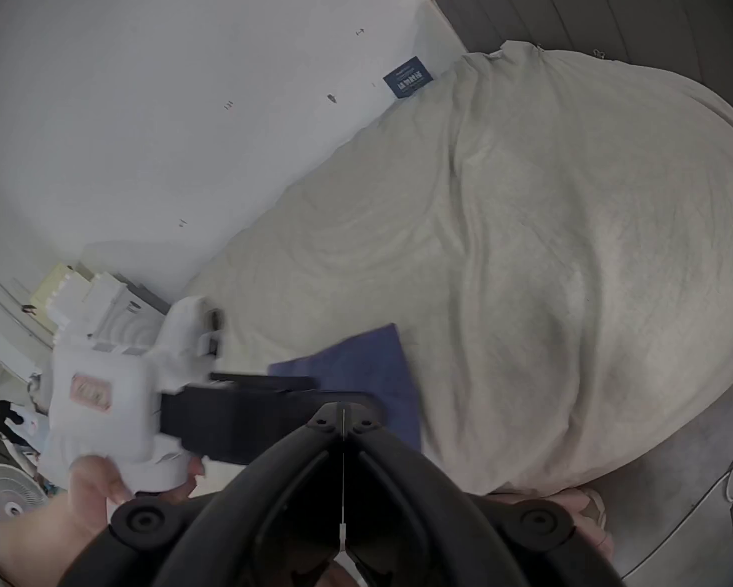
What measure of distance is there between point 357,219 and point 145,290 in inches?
68.18

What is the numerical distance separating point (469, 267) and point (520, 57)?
594 millimetres

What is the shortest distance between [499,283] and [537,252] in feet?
0.184

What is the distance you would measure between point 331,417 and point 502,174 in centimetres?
40.2

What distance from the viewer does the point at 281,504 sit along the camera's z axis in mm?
52

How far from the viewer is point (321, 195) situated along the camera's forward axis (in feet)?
2.556

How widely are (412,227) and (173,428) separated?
1.294 feet

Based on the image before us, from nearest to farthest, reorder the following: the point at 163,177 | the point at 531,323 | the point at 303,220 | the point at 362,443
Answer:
the point at 362,443 → the point at 531,323 → the point at 303,220 → the point at 163,177

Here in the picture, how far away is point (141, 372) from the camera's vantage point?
10.8cm

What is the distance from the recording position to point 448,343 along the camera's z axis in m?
0.291

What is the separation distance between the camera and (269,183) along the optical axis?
119.0 centimetres

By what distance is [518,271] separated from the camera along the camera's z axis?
28.0 cm

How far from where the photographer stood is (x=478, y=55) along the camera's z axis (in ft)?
2.178

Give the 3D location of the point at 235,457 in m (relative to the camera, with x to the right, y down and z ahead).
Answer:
(-0.054, 0.070, 0.099)

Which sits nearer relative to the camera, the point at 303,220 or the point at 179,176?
the point at 303,220

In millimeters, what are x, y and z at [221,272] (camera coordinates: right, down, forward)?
(-570, -81, 1024)

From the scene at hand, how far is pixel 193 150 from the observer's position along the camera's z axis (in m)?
1.019

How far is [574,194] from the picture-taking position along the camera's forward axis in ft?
0.867

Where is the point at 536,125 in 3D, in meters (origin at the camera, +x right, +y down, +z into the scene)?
(0.280, -0.264, 0.355)

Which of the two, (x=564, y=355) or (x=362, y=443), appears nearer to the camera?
(x=362, y=443)

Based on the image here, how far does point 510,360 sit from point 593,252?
138 millimetres

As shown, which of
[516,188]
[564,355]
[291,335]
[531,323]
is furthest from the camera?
[291,335]

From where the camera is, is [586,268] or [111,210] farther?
[111,210]
